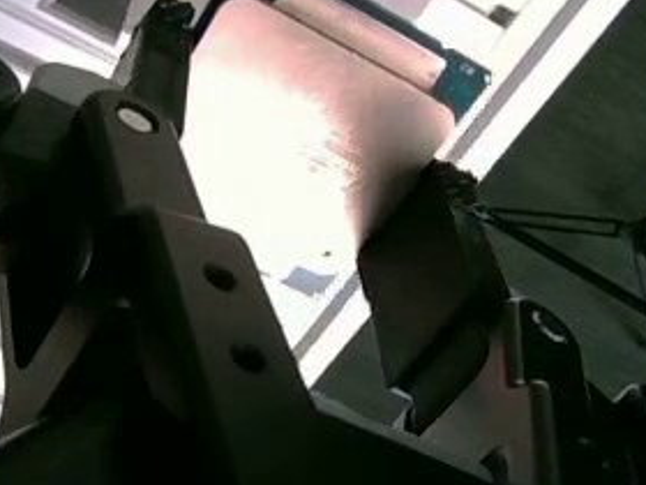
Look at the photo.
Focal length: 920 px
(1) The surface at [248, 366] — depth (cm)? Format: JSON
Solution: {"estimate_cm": 8.0}
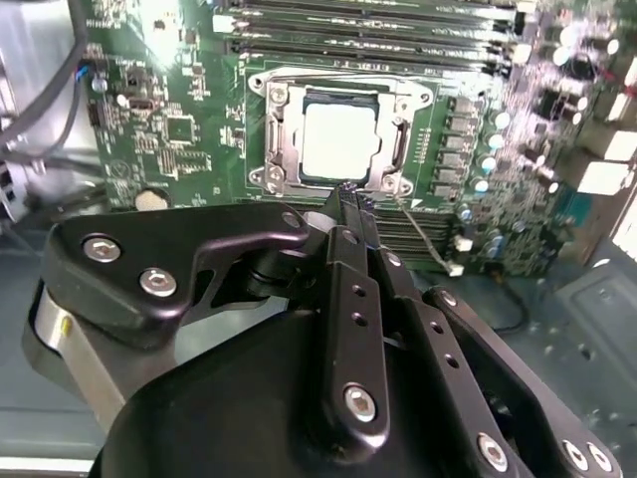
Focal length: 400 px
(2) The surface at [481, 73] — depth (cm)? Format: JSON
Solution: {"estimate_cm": 21.4}
